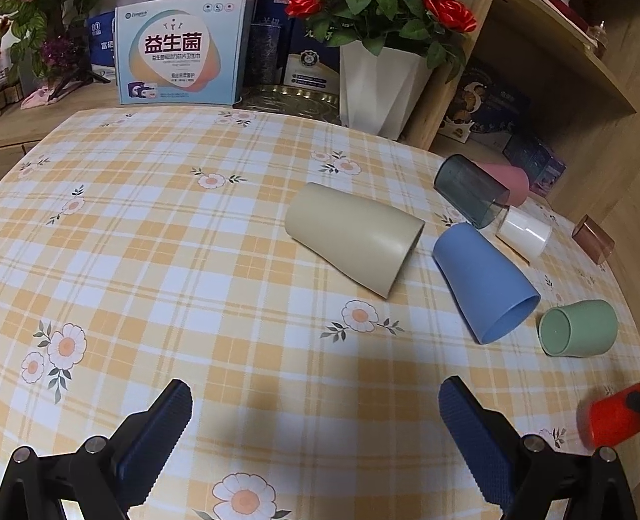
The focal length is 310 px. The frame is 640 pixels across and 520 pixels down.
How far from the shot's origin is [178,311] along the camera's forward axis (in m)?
0.214

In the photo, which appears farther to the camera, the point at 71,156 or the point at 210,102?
the point at 210,102

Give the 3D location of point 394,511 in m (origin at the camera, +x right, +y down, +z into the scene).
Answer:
(0.051, 0.164, 0.148)

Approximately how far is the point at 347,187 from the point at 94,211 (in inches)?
11.58

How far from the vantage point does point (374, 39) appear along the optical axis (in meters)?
0.348

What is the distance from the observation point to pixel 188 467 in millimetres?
143

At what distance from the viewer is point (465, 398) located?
8.6 centimetres

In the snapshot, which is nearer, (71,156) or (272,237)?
(272,237)

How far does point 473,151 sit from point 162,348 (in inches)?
30.47

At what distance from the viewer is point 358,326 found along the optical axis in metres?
0.240

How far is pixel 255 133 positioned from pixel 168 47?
302mm

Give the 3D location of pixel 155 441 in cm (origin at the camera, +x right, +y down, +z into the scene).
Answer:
(-5.0, 5.3, 7.0)

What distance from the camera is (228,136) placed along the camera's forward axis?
1.310ft

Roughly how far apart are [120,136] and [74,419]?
0.396 metres

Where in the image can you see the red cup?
[611,416]

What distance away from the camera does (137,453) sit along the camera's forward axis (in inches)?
2.34

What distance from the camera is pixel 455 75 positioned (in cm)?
35.8

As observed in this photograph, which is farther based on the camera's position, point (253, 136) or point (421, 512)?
point (253, 136)
